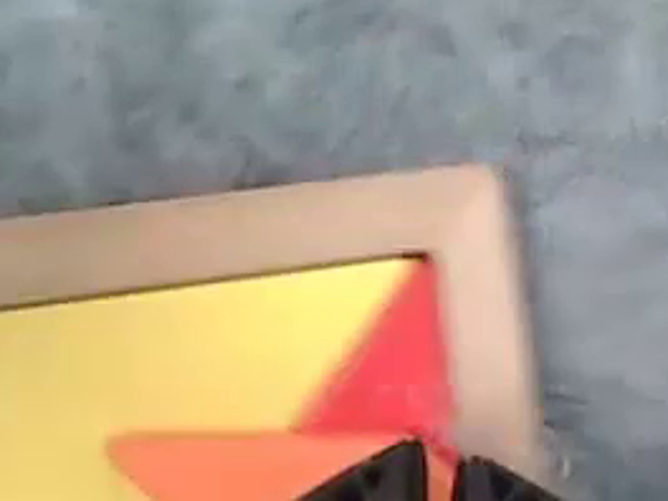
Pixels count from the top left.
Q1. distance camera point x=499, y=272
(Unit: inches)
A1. Point x=499, y=272 sits about 5.7 in away.

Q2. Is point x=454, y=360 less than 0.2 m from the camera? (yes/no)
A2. yes

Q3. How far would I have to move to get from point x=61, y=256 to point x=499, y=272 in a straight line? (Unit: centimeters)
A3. I get 5.2 cm.

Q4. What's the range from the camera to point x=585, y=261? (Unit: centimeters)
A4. Its depth is about 15.2 cm.

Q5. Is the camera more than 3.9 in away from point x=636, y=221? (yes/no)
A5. yes

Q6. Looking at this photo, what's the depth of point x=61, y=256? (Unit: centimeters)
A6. Depth: 14.2 cm.

